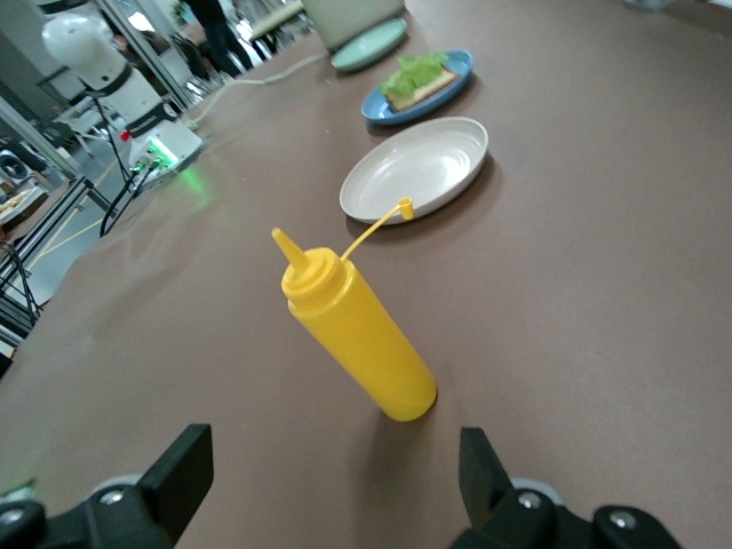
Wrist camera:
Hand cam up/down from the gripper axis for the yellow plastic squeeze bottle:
Up
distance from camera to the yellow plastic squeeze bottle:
10.0 inches
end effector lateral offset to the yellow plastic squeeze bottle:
0.4 inches left
